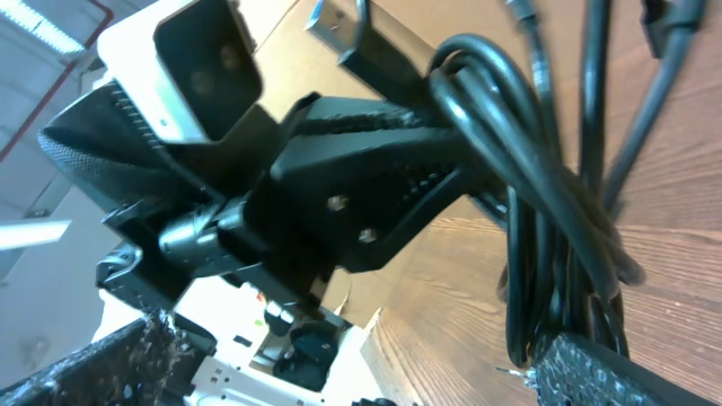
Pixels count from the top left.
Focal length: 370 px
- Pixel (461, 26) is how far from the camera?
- 86.4 cm or so.
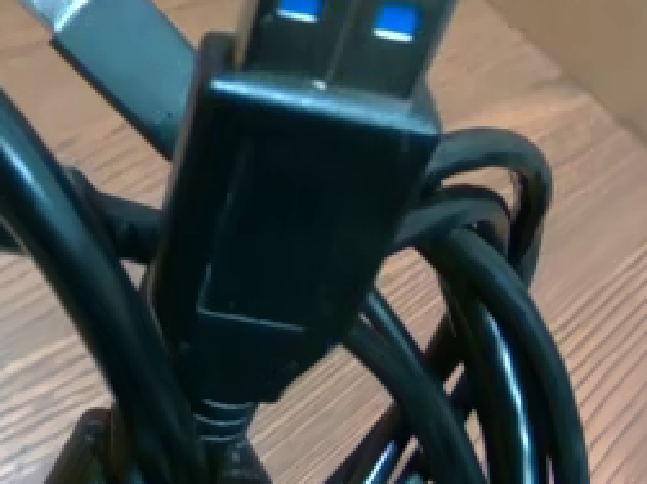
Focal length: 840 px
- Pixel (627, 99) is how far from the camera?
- 82.2 cm or so.
